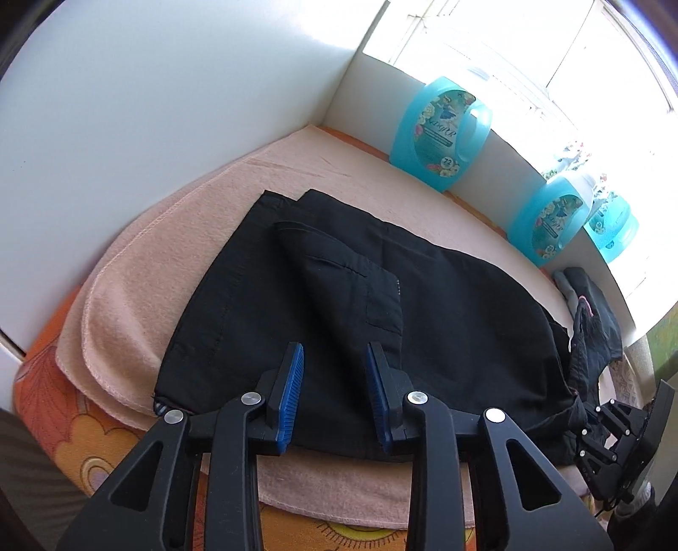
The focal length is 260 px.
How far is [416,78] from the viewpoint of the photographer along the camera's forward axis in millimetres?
398

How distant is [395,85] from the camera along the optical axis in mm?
423

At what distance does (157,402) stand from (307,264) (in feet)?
0.401

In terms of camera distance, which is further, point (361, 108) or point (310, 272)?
point (361, 108)

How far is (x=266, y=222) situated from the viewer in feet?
0.658

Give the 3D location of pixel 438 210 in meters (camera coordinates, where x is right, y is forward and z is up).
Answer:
(0.177, 0.408, 0.122)

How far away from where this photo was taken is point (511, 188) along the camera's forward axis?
0.488m

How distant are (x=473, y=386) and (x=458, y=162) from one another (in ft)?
1.369

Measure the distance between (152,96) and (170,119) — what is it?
0.116ft

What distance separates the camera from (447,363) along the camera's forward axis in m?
0.174

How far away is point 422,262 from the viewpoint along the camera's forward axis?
235 mm

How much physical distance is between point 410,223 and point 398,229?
0.079m

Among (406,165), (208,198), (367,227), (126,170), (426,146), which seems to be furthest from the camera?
(406,165)

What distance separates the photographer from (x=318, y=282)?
16.1 centimetres

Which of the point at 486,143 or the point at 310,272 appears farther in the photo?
the point at 486,143

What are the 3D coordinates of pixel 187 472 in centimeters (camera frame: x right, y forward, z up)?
(-4.1, 4.9, -5.3)

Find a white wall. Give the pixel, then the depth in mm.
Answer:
(148, 106), 120 mm

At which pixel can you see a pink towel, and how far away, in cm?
[140,305], 12.3 cm

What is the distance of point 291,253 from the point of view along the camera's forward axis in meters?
0.174
